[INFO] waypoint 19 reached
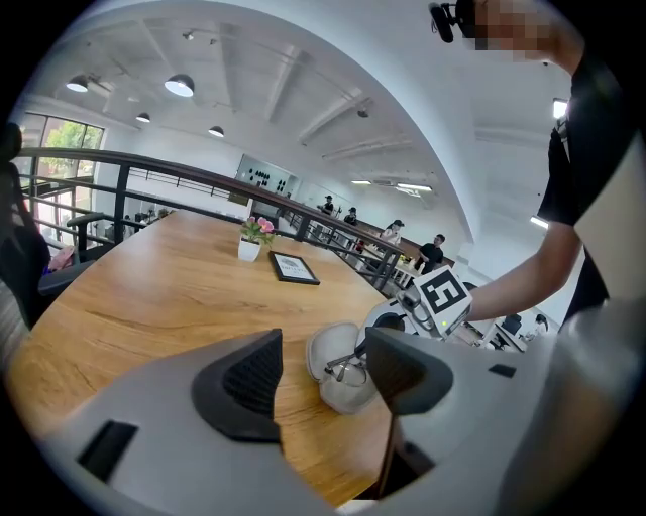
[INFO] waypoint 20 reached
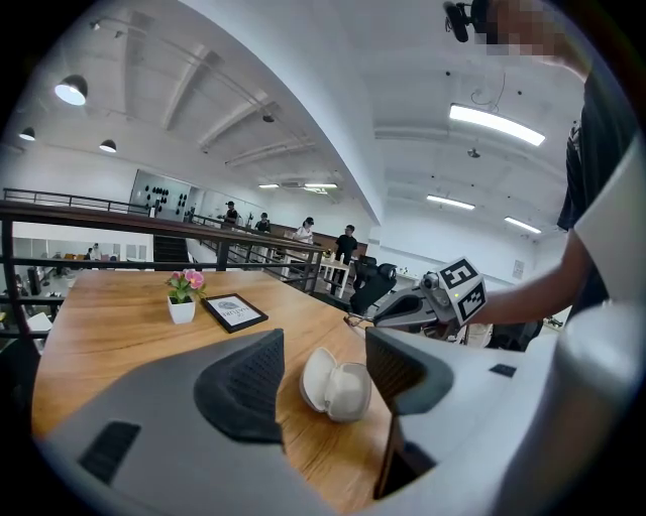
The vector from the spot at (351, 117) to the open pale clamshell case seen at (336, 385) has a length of 2.6 m.
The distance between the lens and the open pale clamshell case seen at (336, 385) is 0.3 m.
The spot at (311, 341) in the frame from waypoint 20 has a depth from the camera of 0.4 m.
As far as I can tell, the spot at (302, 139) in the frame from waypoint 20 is 3.1 m from the camera.
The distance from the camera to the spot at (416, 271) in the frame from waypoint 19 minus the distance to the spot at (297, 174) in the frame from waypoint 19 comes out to -3.1 m.
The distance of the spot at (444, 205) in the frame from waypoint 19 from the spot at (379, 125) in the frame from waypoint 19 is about 3.1 m.
